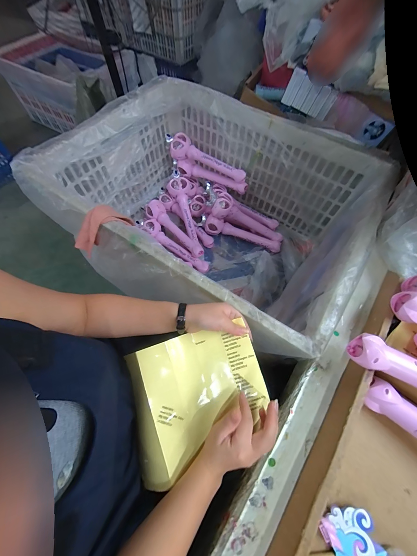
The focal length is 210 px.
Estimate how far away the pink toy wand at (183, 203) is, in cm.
90.3
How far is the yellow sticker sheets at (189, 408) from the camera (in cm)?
35.9
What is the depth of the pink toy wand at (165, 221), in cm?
89.4
